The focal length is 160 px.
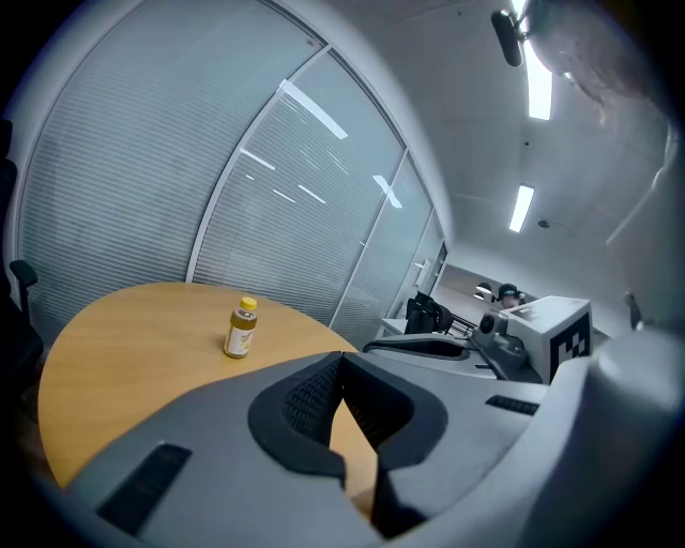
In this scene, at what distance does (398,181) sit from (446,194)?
1664mm

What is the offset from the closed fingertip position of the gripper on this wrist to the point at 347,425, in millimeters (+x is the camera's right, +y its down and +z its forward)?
(4, 311, 198)

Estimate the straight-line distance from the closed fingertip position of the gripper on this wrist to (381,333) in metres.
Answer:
1.553

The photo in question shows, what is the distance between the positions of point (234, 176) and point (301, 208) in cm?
39.3

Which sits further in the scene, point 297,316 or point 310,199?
point 310,199

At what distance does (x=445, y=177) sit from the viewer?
6.961 ft

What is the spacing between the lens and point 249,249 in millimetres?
777

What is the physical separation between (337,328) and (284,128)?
1585 millimetres

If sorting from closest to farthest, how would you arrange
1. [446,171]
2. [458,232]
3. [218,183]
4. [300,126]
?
[218,183], [300,126], [446,171], [458,232]

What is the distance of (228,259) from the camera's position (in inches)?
28.22

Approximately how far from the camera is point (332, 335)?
772 millimetres

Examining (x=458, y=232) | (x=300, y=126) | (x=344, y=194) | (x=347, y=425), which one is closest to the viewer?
(x=347, y=425)

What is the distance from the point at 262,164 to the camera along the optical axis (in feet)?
2.152

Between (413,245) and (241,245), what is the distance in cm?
197.6

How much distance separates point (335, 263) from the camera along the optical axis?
1229 mm

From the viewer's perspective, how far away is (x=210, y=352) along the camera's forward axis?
13.18 inches

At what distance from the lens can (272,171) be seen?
2.302 ft

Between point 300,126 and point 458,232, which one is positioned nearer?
point 300,126

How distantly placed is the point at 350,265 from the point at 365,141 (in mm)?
979

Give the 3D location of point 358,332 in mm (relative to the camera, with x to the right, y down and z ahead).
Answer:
(185, 677, 1845)

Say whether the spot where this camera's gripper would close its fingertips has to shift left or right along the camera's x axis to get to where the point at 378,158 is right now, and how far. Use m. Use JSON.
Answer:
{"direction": "right", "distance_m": 0.281}

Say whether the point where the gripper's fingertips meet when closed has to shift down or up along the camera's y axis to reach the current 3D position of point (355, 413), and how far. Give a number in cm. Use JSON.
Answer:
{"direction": "down", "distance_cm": 3.6}

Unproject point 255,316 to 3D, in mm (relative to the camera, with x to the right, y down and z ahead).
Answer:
(-230, 109, 391)

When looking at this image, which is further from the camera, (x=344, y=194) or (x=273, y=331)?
(x=344, y=194)

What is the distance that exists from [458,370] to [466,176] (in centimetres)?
319.6

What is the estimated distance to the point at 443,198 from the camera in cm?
226.3

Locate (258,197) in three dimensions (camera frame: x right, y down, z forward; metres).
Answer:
(-0.419, -0.390, 0.711)
